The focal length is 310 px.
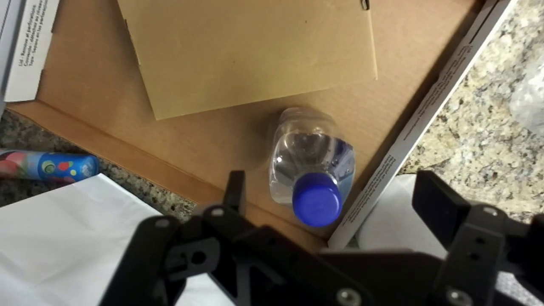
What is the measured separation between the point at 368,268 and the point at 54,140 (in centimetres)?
41.7

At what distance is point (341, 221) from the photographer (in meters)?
0.385

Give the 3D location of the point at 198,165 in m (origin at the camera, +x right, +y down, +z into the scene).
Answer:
(-0.091, 0.014, 0.374)

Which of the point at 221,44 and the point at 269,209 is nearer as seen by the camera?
the point at 221,44

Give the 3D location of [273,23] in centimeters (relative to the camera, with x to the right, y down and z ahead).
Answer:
(0.0, -11.6, 27.8)

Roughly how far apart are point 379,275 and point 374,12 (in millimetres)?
299

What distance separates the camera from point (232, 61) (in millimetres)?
297

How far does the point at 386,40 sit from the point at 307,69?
0.104 meters

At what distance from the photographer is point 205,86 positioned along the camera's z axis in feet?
1.022

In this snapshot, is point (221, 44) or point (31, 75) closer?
point (221, 44)

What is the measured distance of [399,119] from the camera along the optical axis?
0.348m

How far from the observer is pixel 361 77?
276 millimetres

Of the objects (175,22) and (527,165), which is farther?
(527,165)

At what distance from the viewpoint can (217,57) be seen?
0.981 ft

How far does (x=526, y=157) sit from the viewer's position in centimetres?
35.6

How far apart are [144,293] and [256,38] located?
9.86 inches

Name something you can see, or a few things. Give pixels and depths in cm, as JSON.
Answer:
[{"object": "shallow cardboard lid", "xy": [204, 146], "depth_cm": 36.7}, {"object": "blue cap", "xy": [318, 205], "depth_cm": 18.6}, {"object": "bottle", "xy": [305, 154], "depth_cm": 22.3}]

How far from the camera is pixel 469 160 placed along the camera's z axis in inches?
14.19
